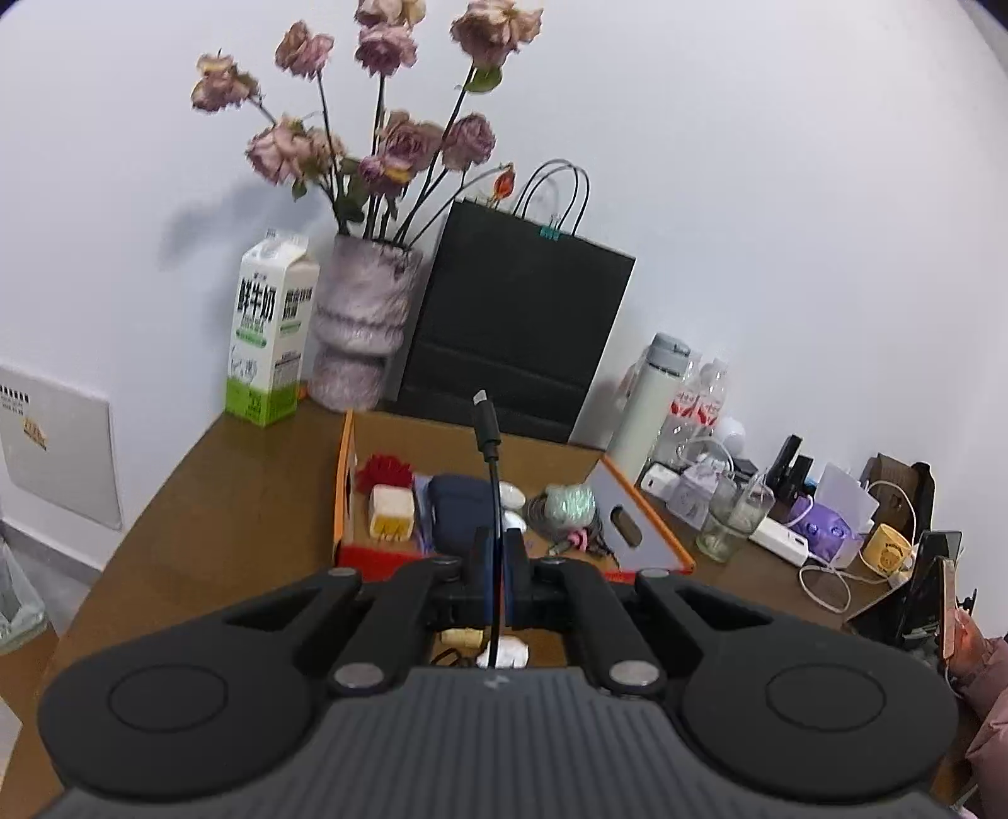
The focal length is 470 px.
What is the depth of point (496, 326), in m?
0.620
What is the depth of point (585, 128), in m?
0.609
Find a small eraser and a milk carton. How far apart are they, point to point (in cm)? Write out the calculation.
Small eraser: at (390, 510), depth ≈ 41.8 cm
Milk carton: at (278, 274), depth ≈ 45.8 cm
Gap in the image plane ≈ 28.2 cm
Depth gap = 45.8 - 41.8 = 4.0 cm
Total distance = √(gap in the image plane² + depth gap²) = √(28.2² + 4.0²) = 28.5 cm
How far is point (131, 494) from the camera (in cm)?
76.4
